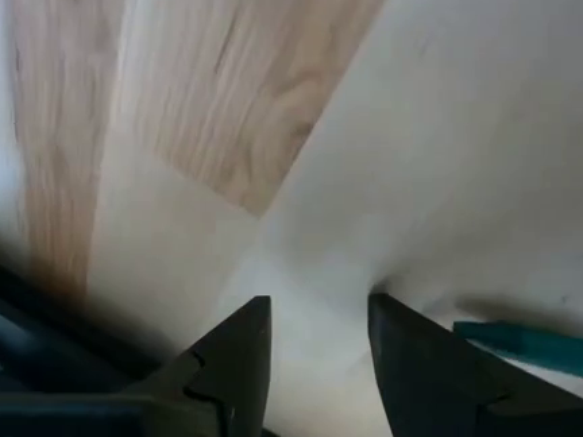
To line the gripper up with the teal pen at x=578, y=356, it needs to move 5 centimetres right.
